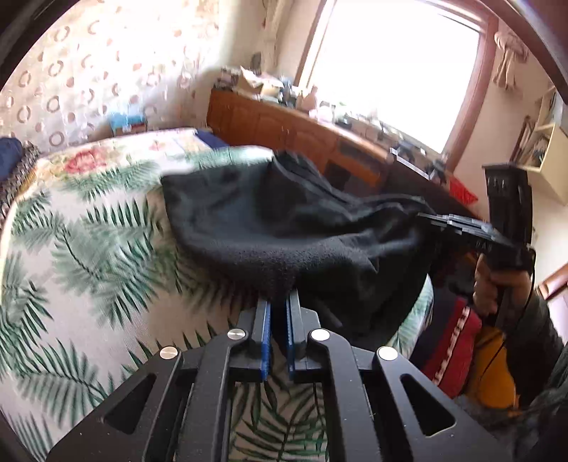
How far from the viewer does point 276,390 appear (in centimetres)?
14.3

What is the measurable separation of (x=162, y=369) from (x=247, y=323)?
4.3cm

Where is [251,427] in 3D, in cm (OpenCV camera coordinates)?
(-2.0, 13.8, 11.6)

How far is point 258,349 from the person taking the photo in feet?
0.24

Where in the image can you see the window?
[390,71]

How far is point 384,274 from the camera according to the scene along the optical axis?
17.8 centimetres

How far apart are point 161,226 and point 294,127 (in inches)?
52.16

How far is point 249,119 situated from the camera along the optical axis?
1.56 meters

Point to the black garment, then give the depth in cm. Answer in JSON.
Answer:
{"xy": [284, 227], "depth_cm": 25.0}

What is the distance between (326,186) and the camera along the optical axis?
0.34 m

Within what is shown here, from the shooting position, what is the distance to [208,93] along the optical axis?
5.679 feet

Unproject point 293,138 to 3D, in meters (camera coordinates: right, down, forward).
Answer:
(0.101, -0.669, 1.355)

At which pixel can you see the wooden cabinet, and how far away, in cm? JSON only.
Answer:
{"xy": [284, 128], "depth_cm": 137.4}

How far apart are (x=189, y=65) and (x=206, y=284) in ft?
6.88

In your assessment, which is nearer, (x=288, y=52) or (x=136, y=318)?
(x=136, y=318)

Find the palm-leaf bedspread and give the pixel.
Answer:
[81, 248]

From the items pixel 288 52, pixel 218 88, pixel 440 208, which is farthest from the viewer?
pixel 218 88

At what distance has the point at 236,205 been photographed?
259 mm

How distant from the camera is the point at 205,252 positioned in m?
0.18

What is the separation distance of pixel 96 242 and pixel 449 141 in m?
1.69
